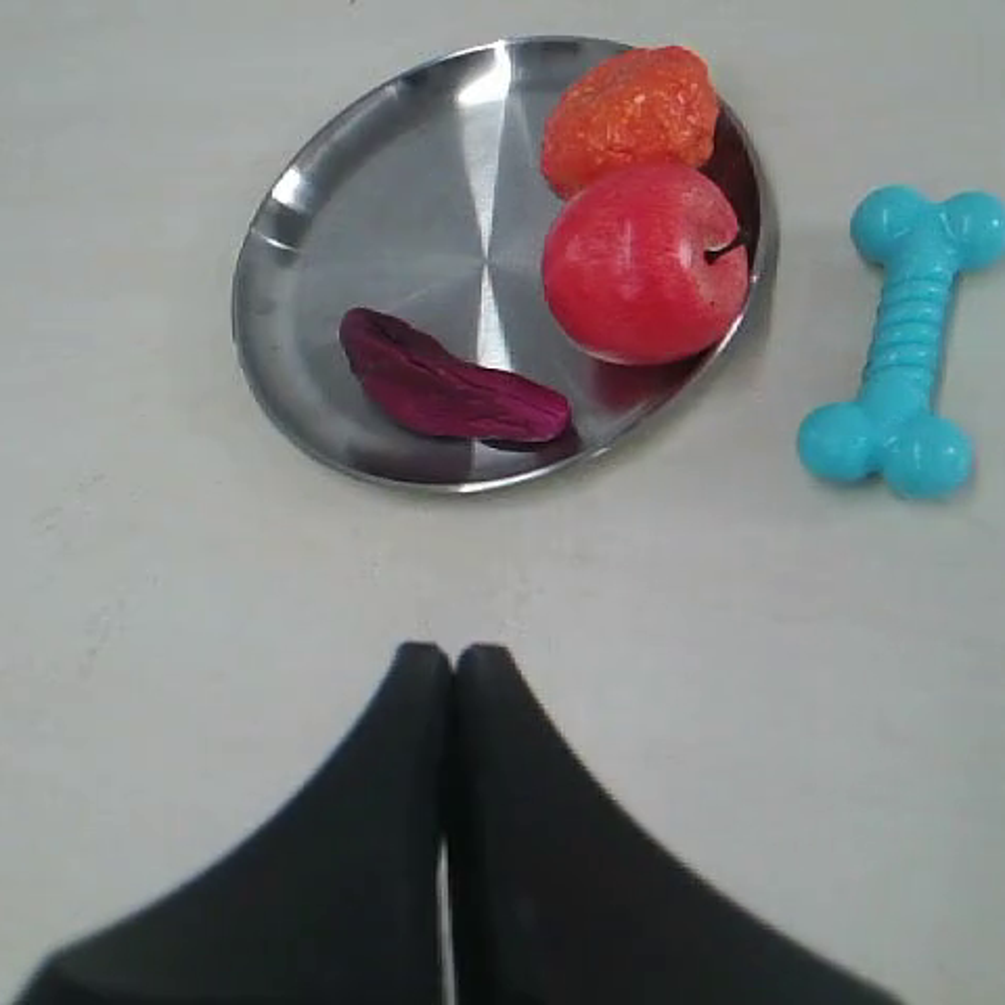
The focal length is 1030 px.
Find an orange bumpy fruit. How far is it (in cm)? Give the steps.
Pixel: (631, 114)
Opposite edges: (546, 136), (717, 96)
Apparent span = √((717 − 546)² + (136 − 96)²) = 176 px
True span ≈ 7.4 cm
Depth = focal length × true span / apparent span = 1030 × 7.4 / 176 = 43.3 cm
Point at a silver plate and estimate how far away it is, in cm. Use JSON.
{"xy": [392, 210], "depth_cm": 53.4}
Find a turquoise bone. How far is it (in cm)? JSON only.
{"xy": [907, 344], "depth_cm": 39.6}
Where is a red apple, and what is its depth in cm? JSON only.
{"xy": [643, 266], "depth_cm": 38.8}
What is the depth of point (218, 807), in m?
0.423
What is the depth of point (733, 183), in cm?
46.6
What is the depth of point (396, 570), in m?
0.445
